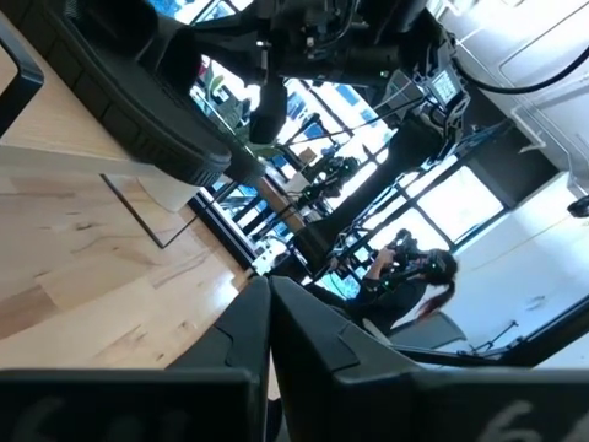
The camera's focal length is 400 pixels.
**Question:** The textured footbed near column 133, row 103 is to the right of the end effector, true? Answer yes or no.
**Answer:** no

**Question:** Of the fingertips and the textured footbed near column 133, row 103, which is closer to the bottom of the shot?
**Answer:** the fingertips

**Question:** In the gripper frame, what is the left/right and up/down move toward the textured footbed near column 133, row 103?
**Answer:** left: 7.0 cm; up: 4.3 cm

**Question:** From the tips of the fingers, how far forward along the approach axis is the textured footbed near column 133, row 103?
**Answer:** 14.0 cm

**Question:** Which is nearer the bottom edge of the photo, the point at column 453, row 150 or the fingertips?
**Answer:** the fingertips

